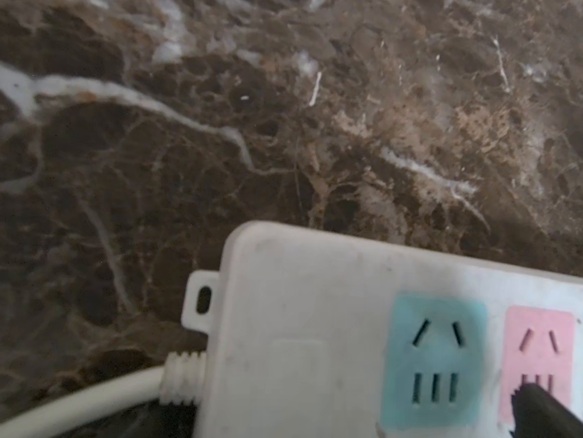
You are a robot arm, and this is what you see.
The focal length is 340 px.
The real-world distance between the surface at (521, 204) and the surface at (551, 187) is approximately 0.022 m.
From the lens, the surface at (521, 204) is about 0.143 m away.
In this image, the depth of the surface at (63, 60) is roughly 0.104 m.
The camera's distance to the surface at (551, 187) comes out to 0.148 m.
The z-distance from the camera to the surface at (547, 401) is 0.075 m.
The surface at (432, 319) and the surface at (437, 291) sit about 0.008 m from each other.
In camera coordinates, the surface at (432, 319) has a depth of 0.093 m.
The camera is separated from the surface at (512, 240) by 0.140 m.
